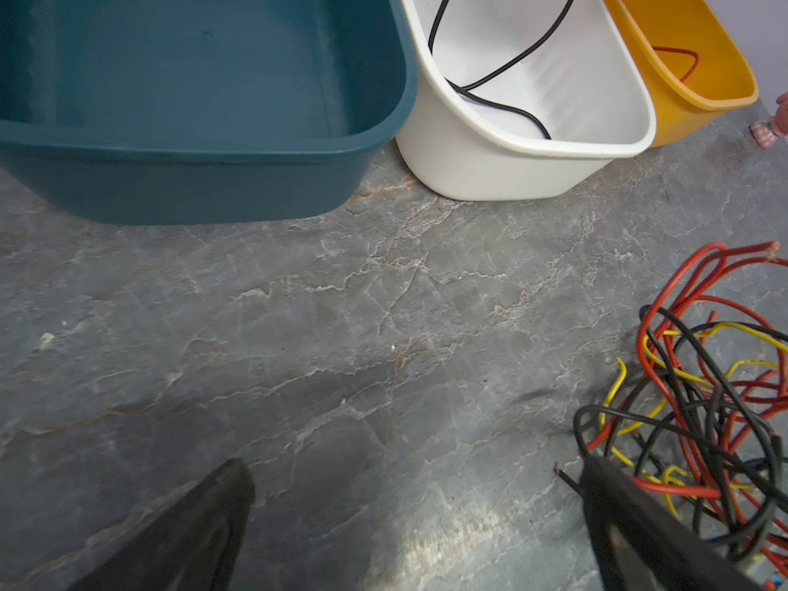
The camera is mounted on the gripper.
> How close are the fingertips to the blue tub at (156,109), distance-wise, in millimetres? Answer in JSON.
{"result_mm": 191}
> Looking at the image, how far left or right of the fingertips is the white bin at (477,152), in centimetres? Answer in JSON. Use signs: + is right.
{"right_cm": 3.5}
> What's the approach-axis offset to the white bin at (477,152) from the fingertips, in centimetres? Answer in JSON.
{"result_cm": 11.0}
